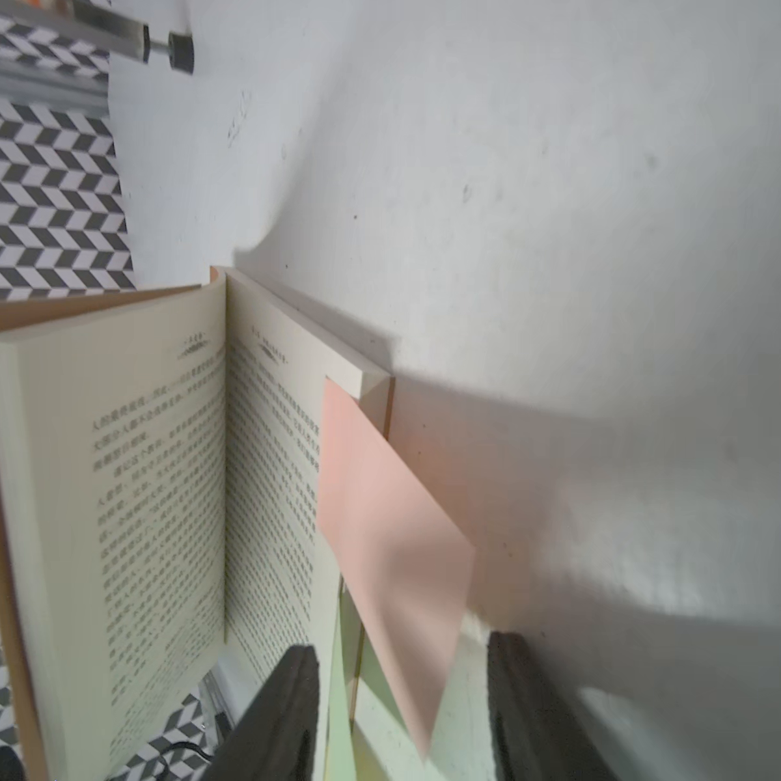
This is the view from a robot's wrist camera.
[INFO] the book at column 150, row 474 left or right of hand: left
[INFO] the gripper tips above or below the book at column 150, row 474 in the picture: below
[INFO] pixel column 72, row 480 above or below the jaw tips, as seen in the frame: above
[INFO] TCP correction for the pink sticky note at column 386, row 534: right 0.7 centimeters, then up 1.1 centimeters
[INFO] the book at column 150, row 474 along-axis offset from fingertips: 6.7 centimeters
